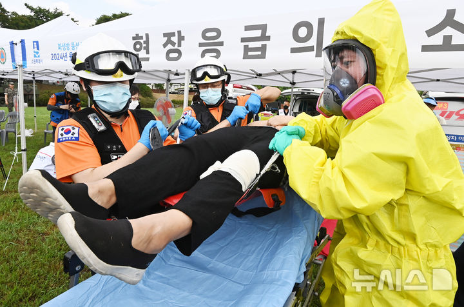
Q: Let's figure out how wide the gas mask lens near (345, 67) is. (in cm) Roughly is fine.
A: 14cm
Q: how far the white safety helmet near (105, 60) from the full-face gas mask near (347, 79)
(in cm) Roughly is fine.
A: 85cm
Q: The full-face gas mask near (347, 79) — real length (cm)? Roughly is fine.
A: 21cm
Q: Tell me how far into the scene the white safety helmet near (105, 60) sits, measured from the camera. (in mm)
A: 1184mm
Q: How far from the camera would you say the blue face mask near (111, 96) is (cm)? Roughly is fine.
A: 122cm
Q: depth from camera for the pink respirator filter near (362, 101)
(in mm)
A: 809mm
